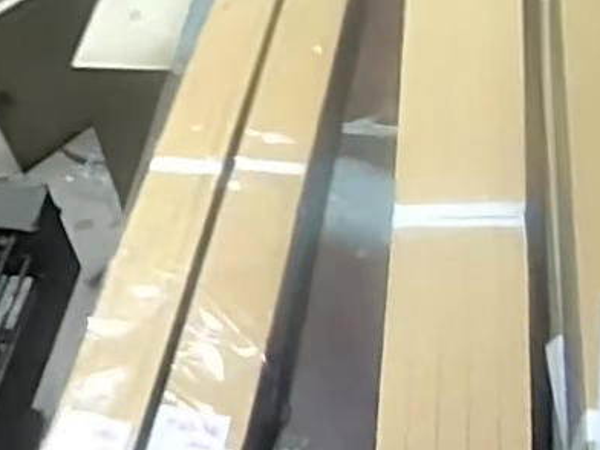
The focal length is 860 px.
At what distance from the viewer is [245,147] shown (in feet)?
3.711

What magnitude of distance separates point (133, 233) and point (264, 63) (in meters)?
0.344

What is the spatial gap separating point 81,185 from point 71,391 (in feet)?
4.705

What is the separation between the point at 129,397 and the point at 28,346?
0.439 meters

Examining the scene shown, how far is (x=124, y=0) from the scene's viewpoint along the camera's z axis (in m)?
1.476

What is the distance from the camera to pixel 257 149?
1.131 metres

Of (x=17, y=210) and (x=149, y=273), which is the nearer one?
(x=149, y=273)

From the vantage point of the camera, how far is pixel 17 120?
5.395 ft

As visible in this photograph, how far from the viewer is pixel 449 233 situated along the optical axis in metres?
0.601

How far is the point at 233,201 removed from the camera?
3.425ft

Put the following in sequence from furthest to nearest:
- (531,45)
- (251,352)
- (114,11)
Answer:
1. (114,11)
2. (251,352)
3. (531,45)

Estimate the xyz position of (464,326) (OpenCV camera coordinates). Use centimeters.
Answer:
(10.8, 6.7, 56.4)

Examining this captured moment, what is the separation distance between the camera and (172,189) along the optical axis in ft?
3.586

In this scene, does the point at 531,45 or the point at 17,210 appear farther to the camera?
the point at 17,210

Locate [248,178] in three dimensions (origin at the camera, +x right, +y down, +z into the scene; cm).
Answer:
(-6.3, -5.7, 105.6)

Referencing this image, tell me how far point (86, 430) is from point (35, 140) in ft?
3.057

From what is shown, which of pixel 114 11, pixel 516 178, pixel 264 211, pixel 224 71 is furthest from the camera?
pixel 114 11

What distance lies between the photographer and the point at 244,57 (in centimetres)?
124.4

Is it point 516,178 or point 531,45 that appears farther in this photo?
point 531,45

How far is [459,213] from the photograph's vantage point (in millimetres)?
607

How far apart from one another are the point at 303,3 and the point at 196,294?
561mm

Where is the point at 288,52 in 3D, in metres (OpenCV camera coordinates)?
(-0.017, -0.248, 1.251)

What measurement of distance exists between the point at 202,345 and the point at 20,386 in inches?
17.61
